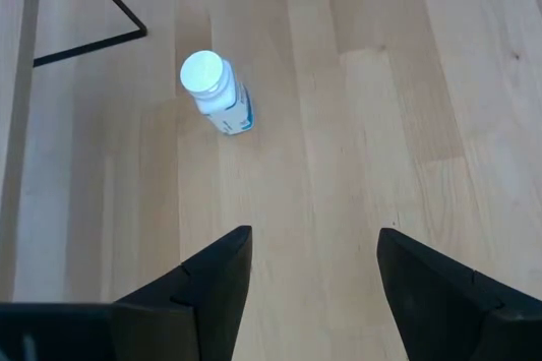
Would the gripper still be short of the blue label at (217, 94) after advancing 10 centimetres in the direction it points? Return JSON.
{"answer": true}
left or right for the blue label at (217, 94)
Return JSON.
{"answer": "left"}
